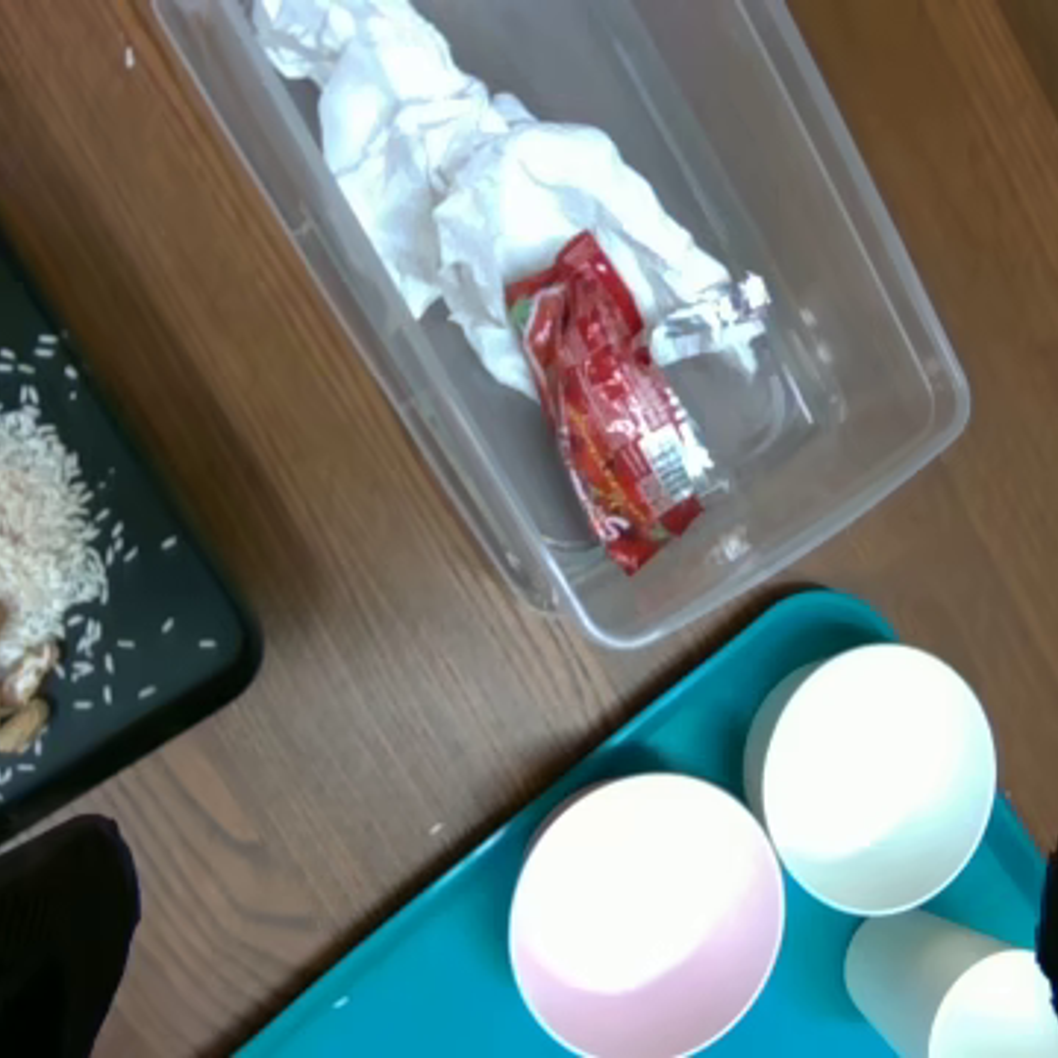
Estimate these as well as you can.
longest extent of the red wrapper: 5 in
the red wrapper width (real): 2 in
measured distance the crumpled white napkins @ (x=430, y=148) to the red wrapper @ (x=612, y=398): 5 in
